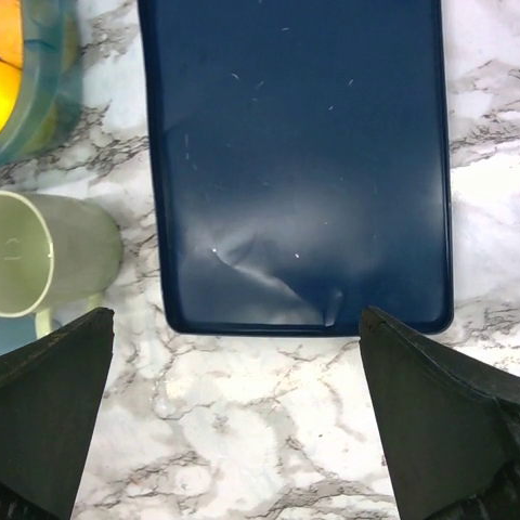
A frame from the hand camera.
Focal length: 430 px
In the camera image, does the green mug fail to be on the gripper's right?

Yes.

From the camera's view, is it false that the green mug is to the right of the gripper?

Yes.

